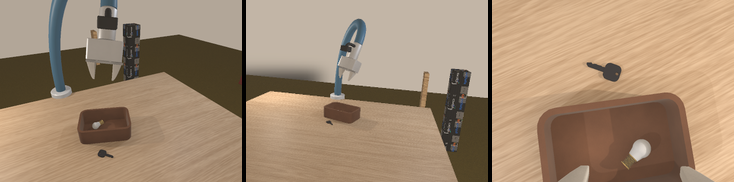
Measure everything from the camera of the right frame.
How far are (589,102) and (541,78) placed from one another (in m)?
0.07

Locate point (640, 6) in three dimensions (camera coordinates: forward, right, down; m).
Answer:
(0.340, 0.037, -0.115)

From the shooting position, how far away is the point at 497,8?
32.0 cm

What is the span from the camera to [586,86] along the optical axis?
31.9 cm

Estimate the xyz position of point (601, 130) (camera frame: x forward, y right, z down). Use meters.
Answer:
(0.311, -0.014, 0.049)

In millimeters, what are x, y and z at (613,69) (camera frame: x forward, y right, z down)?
(322, 1, -28)

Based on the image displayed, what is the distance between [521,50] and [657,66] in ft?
0.58

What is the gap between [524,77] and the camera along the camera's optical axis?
31.3 cm

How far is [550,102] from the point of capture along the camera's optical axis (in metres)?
0.31

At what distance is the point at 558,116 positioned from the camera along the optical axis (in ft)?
1.01

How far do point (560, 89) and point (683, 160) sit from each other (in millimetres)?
170

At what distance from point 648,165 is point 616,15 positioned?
0.20 meters

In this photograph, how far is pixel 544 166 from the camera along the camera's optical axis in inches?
10.03

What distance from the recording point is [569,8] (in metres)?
0.33

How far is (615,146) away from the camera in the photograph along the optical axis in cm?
31.1

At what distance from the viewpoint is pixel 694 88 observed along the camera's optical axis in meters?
0.33
